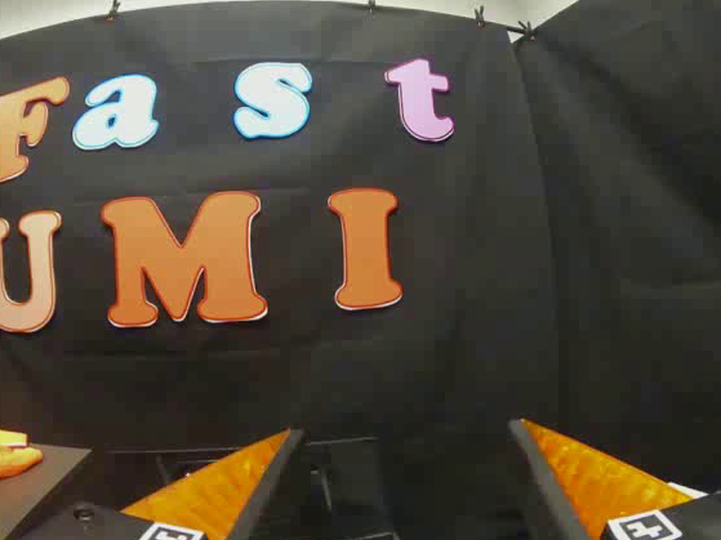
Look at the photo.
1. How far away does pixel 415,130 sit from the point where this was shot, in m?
~1.199 m
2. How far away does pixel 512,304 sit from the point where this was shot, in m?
~1.213 m
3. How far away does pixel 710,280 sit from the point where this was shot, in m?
~0.812 m
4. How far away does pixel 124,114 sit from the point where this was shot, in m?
~0.990 m
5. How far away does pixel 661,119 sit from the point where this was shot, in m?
~0.916 m
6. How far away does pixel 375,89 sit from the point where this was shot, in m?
~1.187 m
